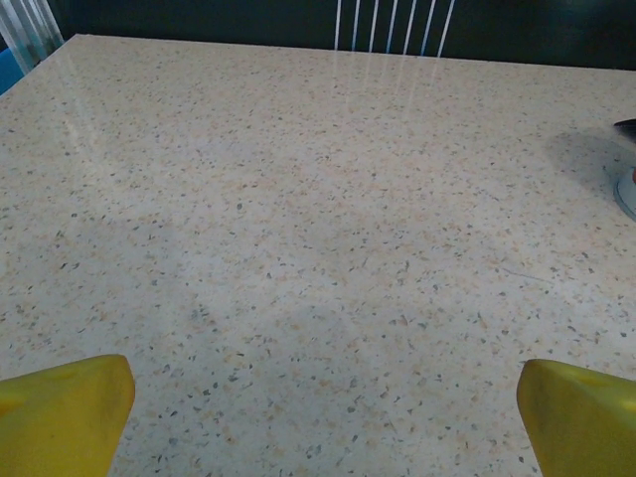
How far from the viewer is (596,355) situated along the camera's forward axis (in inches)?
7.35

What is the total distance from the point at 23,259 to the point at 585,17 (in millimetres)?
520

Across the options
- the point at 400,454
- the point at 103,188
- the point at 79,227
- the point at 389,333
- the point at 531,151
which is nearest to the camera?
the point at 400,454

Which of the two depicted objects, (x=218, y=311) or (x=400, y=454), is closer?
(x=400, y=454)

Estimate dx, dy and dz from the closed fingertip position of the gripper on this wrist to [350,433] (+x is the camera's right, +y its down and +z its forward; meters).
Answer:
(0.012, 0.047, 0.066)

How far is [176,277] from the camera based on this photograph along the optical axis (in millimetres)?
208

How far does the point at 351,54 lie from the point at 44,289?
0.353 m

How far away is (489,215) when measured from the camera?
0.250 m

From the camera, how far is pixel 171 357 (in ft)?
0.583

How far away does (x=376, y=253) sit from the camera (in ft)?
0.738

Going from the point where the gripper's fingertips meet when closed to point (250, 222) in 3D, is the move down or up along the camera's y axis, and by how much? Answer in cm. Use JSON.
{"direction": "up", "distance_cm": 4.4}

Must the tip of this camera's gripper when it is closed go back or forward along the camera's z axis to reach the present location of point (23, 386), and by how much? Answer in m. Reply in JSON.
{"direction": "back", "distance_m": 0.018}

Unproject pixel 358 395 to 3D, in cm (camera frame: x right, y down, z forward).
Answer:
(1.8, 6.9, 17.0)

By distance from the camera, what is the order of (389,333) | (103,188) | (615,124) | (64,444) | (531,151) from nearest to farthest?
(64,444), (389,333), (103,188), (531,151), (615,124)

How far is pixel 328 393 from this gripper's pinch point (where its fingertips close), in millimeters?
84

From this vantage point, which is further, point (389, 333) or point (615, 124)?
point (615, 124)

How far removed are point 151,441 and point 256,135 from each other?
0.220 meters

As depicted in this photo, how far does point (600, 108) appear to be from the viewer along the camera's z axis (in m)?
0.352

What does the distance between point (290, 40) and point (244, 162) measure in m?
0.217

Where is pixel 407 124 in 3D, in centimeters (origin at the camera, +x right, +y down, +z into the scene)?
(7.5, -9.4, 32.0)

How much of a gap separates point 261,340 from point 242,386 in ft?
0.076

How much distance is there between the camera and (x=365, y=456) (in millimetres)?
153

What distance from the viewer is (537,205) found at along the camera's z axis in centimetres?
25.9

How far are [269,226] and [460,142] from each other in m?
0.173

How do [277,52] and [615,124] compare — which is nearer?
[615,124]

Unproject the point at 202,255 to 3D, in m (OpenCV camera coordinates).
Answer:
(-0.065, 0.010, 0.219)

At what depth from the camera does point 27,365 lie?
0.565 ft
